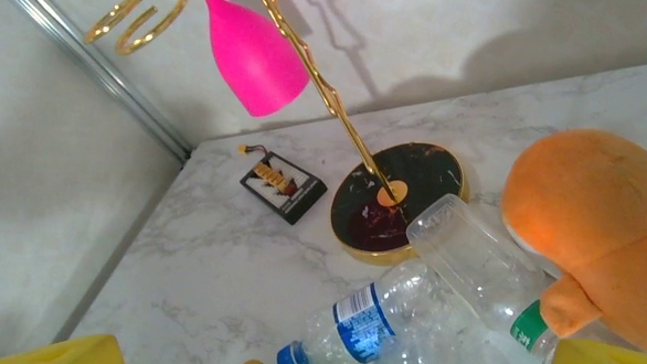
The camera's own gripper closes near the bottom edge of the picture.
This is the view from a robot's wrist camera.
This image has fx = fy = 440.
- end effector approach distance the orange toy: 17.6 cm
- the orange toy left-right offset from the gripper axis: 16.8 cm to the right
